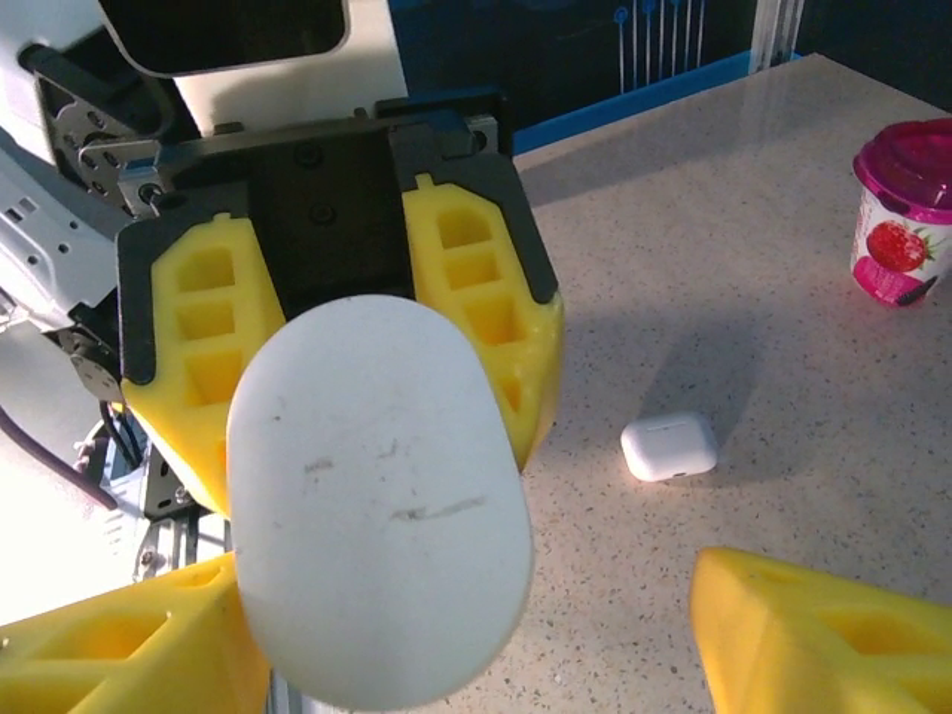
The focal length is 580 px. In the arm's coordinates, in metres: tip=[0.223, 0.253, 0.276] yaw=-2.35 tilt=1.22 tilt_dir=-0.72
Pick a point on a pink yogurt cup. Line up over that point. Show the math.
Pink yogurt cup: pixel (903, 167)
Spot straight below the gripper: (486, 579)
Offset right in the picture ≈ 0.259 m
Offset up in the picture ≈ 0.317 m
Picture right, in the arm's axes = (cos(yaw), sin(yaw)) = (cos(-2.35), sin(-2.35)) = (-0.703, -0.711)
Picture up, in the arm's axes = (-sin(yaw), cos(yaw)) = (0.711, -0.703)
Move = offset right × picture right + offset up × picture up = 0.259 × (-0.703, -0.711) + 0.317 × (0.711, -0.703) = (0.043, -0.407) m
Goal = tip + move = (0.223, 0.253) + (0.043, -0.407) = (0.266, -0.154) m
Length of the move = √(0.043² + (-0.407)²) = 0.409 m
Lined up before moving (within 0.02 m)? 0.409 ≥ 0.02, so no
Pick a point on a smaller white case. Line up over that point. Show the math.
Smaller white case: pixel (665, 446)
Spot straight below the gripper: (486, 579)
Offset right in the picture ≈ 0.079 m
Offset up in the picture ≈ 0.181 m
Picture right, in the arm's axes = (cos(yaw), sin(yaw)) = (cos(-2.35), sin(-2.35)) = (-0.703, -0.711)
Picture up, in the arm's axes = (-sin(yaw), cos(yaw)) = (0.711, -0.703)
Move = offset right × picture right + offset up × picture up = 0.079 × (-0.703, -0.711) + 0.181 × (0.711, -0.703) = (0.073, -0.183) m
Goal = tip + move = (0.223, 0.253) + (0.073, -0.183) = (0.296, 0.070) m
Length of the move = √(0.073² + (-0.183)²) = 0.197 m
Lined up before moving (within 0.02 m)? 0.197 ≥ 0.02, so no
